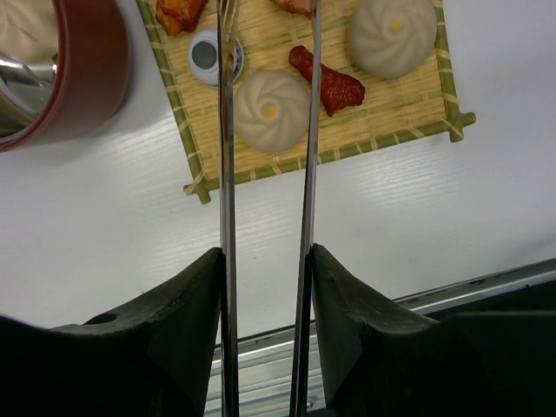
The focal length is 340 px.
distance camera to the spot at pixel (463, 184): 283 millimetres
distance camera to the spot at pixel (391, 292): 316 millimetres
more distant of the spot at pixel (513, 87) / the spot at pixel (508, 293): the spot at pixel (508, 293)
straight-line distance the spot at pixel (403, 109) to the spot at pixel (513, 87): 87 millimetres
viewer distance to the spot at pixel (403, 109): 258 millimetres
